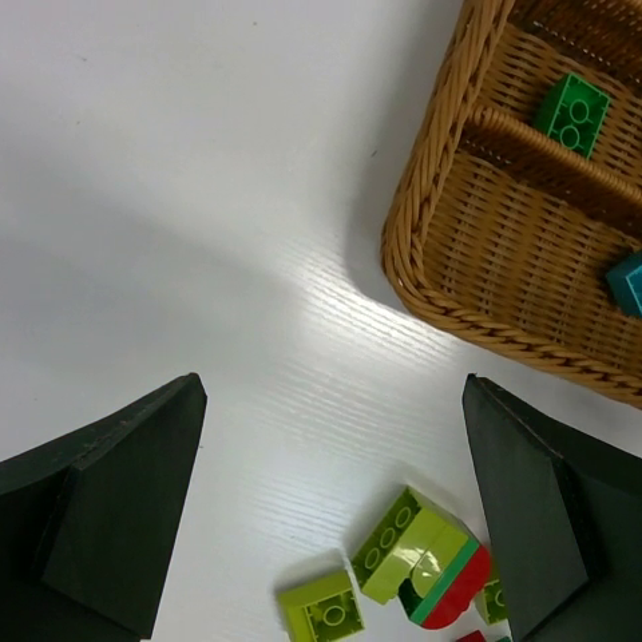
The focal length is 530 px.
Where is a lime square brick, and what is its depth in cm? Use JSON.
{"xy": [321, 611], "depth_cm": 32.0}
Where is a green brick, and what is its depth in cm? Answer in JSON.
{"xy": [571, 113], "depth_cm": 30.0}
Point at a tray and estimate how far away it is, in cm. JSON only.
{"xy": [508, 226], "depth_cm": 32.2}
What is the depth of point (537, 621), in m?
0.093
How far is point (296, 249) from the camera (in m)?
0.303
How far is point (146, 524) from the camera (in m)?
0.109
